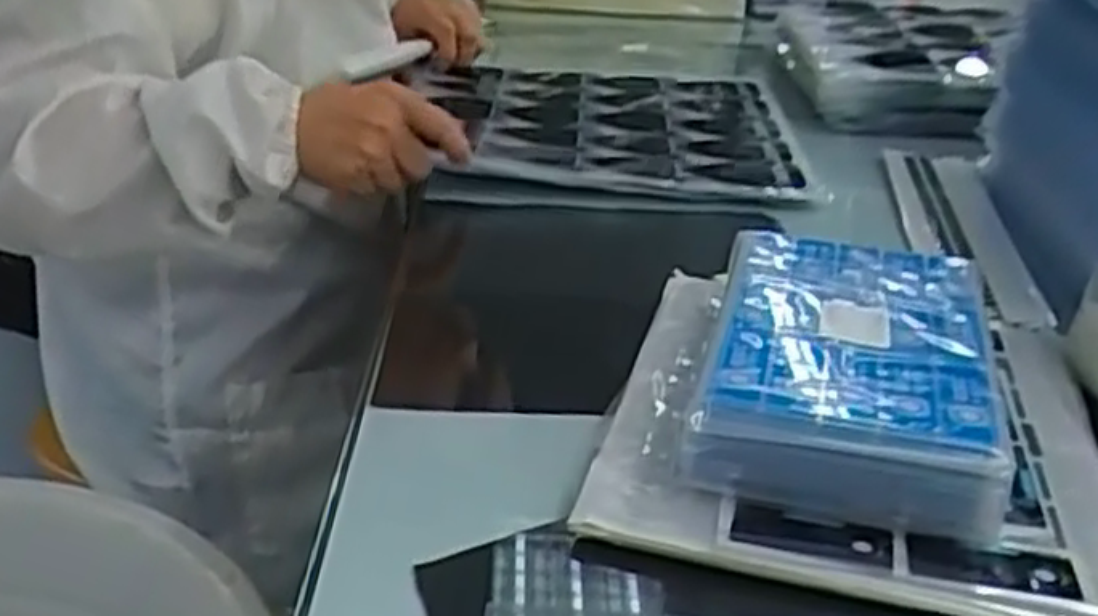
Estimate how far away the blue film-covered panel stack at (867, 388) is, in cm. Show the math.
Endpoints: (688, 407), (1015, 466)
Physical span ≈ 14.8 cm
Span in pixels = √((1015 − 688)² + (466 − 407)²) = 332 px
Focal length ≈ 1140 px
Depth = focal length × physical span / span in pixels = 1140 × 14.8 / 332 = 50.8 cm
